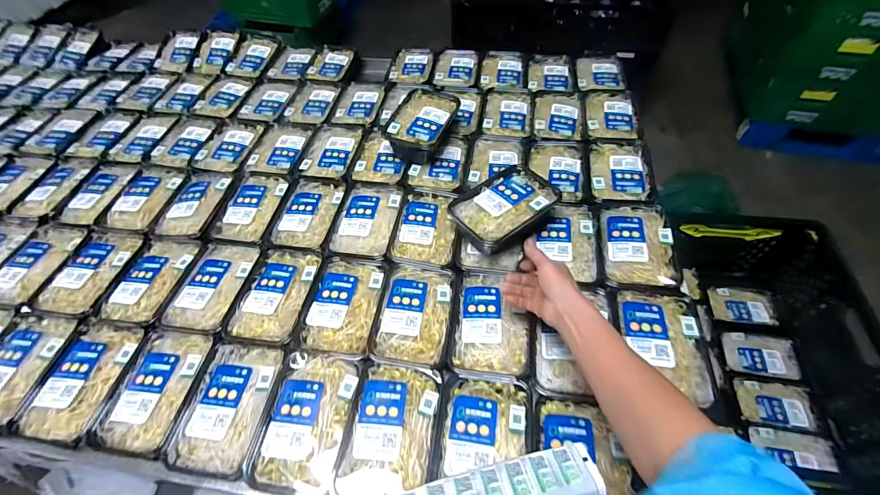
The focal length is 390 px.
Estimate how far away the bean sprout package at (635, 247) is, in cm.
67.3
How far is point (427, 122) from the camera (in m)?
0.809
